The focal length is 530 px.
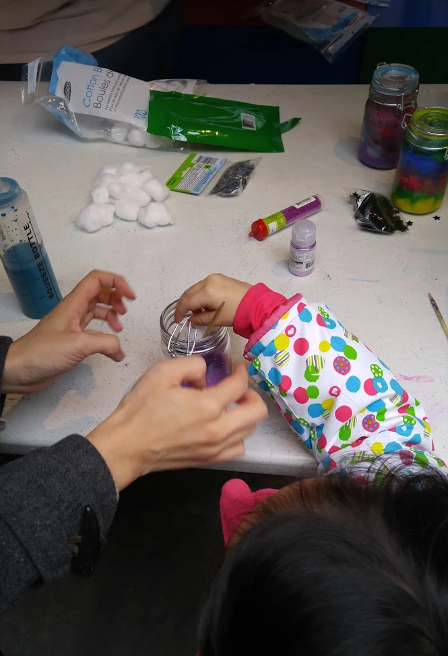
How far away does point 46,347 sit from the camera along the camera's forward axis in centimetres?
67

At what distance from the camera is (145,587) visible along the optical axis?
120 centimetres

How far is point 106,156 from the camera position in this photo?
111 cm

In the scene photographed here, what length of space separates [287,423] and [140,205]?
51cm

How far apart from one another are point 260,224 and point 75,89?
52 centimetres

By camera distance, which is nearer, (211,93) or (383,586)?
(383,586)

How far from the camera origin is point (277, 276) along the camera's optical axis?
33.7 inches

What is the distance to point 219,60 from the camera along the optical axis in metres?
1.88

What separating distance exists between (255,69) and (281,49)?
12cm

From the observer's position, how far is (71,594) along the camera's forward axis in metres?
1.19

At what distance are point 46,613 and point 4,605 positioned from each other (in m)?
0.76

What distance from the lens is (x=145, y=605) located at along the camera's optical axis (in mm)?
1173

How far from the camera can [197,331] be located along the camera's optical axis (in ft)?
2.44

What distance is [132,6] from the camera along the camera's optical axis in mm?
1419

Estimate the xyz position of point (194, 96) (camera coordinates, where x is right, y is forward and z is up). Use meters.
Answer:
(-0.06, 1.14, 0.49)

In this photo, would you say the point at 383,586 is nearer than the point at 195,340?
Yes

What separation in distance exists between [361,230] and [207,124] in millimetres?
400

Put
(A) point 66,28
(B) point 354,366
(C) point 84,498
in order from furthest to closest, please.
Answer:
(A) point 66,28 > (B) point 354,366 > (C) point 84,498

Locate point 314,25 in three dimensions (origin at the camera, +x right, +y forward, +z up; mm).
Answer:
(267, 1576, 894)

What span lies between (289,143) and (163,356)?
0.60 meters

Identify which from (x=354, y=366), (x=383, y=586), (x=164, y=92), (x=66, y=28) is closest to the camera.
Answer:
(x=383, y=586)

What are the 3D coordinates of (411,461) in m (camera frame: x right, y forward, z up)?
(0.20, 0.56, -0.14)

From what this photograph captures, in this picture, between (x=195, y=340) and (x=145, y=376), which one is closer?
(x=145, y=376)
